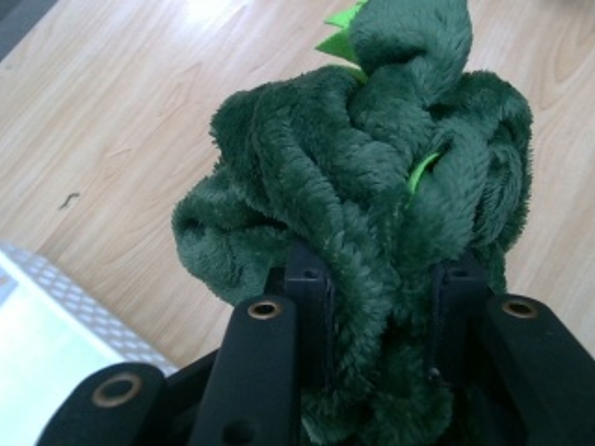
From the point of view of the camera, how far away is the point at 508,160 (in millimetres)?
95

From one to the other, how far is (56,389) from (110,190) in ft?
0.501

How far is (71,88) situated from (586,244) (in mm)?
445

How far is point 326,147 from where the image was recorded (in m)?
0.076

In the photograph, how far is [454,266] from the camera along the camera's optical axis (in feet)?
0.257

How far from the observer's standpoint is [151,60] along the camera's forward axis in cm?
37.8

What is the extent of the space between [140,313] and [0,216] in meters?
0.161

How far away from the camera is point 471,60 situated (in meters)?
0.315

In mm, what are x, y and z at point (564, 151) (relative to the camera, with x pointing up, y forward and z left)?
(52, 277, -193)

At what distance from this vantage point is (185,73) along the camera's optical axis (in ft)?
1.201

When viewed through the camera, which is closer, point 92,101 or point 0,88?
point 92,101

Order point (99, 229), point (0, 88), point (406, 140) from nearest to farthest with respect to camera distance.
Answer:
1. point (406, 140)
2. point (99, 229)
3. point (0, 88)

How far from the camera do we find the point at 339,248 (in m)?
0.079

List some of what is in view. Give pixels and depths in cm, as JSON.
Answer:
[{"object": "green plush toy", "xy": [369, 166], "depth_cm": 7.3}]

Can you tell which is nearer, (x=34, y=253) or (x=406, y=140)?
(x=406, y=140)

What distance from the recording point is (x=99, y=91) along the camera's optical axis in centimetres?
37.8

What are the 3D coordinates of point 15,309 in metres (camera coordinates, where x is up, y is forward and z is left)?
(-0.066, 0.321, 0.213)

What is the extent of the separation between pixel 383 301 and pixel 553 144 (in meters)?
0.273
